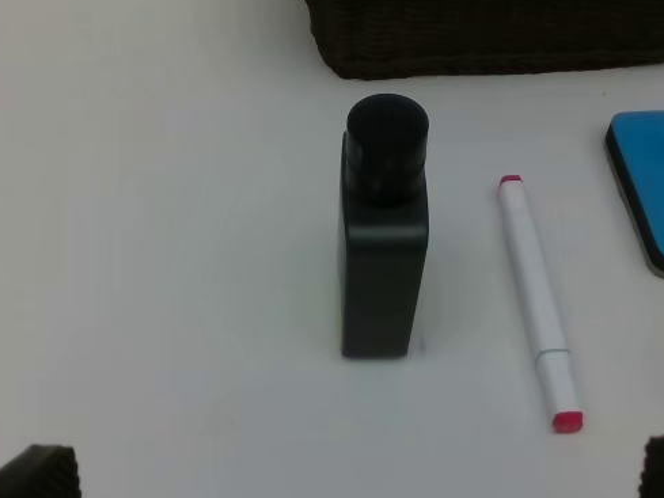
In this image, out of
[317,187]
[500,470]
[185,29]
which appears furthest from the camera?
[185,29]

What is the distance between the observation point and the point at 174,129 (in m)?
0.506

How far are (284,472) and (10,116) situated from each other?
28.5cm

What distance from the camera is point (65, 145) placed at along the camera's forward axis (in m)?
0.495

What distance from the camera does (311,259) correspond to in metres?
0.450

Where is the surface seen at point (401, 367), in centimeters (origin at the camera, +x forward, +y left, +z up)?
(41.1, -3.5, -5.9)

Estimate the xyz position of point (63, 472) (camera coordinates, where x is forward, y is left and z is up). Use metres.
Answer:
(0.111, 0.036, -0.030)

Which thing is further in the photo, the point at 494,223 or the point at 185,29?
the point at 185,29

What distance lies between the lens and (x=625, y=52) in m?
0.527

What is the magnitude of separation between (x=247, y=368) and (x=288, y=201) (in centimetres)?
11.0

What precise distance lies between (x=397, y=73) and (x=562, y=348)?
8.54 inches

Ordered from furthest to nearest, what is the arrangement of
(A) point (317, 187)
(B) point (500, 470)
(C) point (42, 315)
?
(A) point (317, 187)
(C) point (42, 315)
(B) point (500, 470)

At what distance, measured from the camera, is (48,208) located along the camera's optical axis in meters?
0.466

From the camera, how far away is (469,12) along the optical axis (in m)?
0.484

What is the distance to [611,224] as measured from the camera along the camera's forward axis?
1.540 feet

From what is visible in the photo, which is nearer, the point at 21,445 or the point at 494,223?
the point at 21,445

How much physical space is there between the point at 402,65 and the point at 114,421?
280 millimetres

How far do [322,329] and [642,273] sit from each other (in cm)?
17.8

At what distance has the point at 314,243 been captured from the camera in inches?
17.98

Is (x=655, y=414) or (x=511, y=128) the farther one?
(x=511, y=128)

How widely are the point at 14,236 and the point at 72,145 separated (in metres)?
0.072

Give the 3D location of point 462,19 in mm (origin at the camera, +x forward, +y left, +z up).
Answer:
(490, -77, 135)

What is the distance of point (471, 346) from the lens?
1.374 feet
